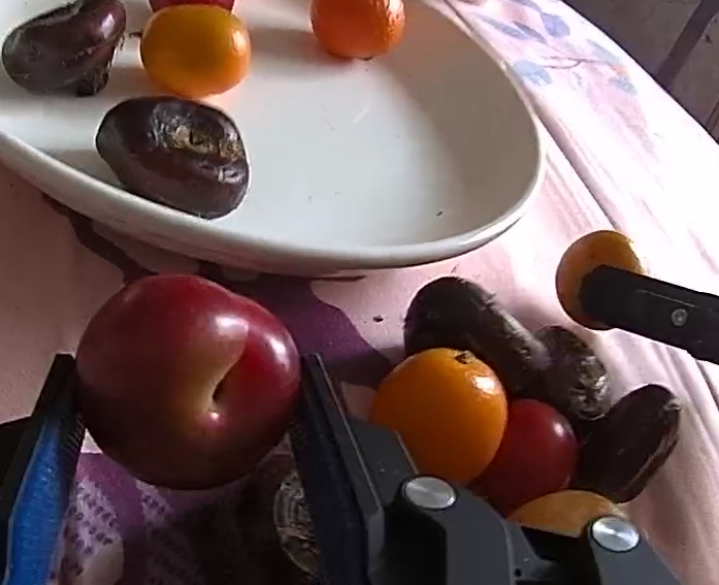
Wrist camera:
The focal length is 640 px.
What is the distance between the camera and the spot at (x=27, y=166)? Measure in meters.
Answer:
around 0.136 m
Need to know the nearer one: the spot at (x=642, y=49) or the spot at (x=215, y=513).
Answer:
the spot at (x=215, y=513)
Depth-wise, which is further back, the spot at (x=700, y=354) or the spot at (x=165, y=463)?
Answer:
the spot at (x=700, y=354)
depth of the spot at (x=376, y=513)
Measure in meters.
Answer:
around 0.081 m
